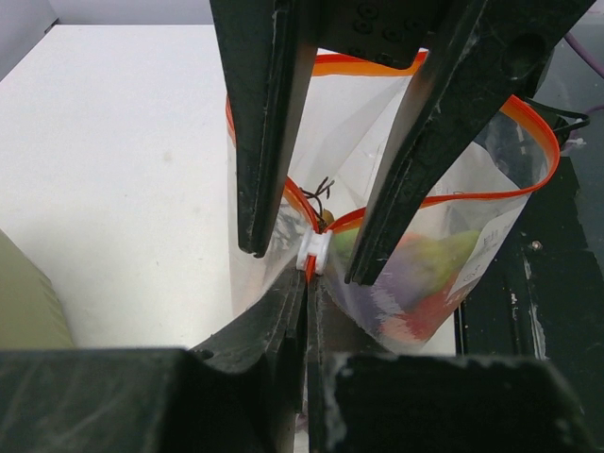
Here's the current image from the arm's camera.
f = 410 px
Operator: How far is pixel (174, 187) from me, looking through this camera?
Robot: Approx. 505 mm
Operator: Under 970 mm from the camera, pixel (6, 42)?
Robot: Yes
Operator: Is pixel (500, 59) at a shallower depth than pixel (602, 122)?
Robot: Yes
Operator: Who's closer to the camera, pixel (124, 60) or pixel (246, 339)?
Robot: Pixel (246, 339)
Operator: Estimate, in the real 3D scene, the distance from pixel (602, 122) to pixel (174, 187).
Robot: Approx. 544 mm
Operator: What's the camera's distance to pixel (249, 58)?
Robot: Approx. 97 mm
